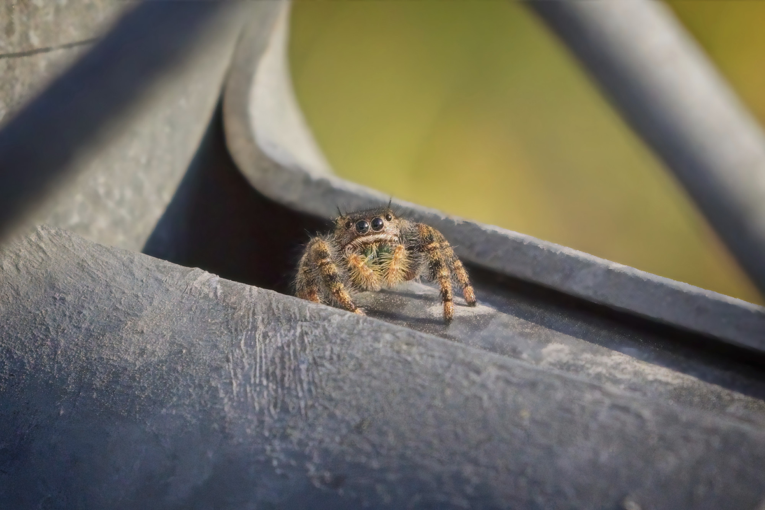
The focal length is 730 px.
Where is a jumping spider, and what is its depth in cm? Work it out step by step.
Position in the image: (378, 260)
Opposite edges: (300, 260), (459, 260)
Apparent span = 459 - 300 = 159 px
Real span ≈ 1.3 cm
Distance from the camera = focal length × real span / apparent span = 730 × 1.3 / 159 = 6.0 cm
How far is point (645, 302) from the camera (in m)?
0.051
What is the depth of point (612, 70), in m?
0.032
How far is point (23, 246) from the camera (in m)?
0.050
